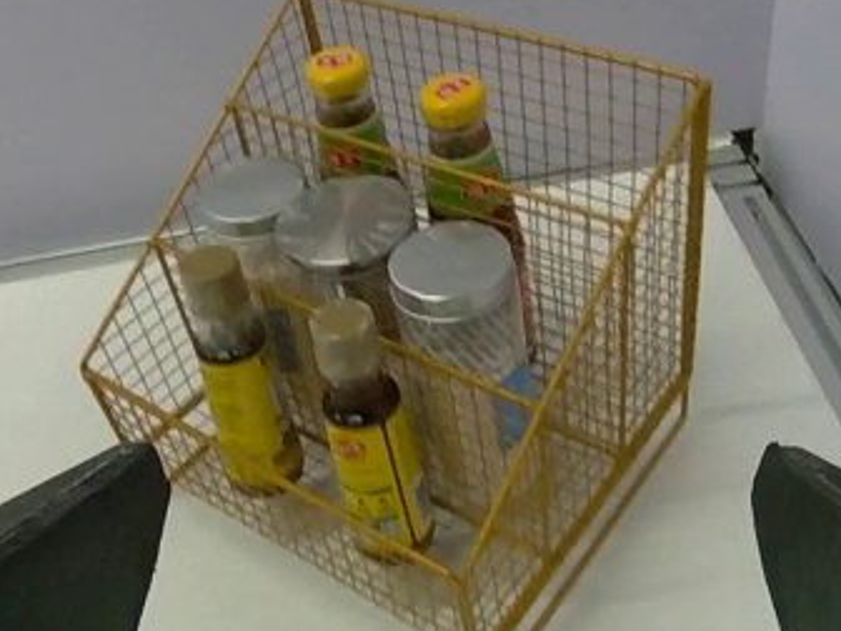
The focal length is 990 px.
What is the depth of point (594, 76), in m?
0.758
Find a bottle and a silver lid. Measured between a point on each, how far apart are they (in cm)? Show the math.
Bottle: pixel (256, 439), depth ≈ 51.2 cm
Silver lid: pixel (346, 224), depth ≈ 46.9 cm
Gap across the image ≈ 11.9 cm
Depth gap = 51.2 − 46.9 = 4.3 cm
Total distance = √(gap across the image² + depth gap²) = √(11.9² + 4.3²) = 12.7 cm
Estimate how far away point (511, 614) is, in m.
0.480
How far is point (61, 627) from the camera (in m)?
0.113
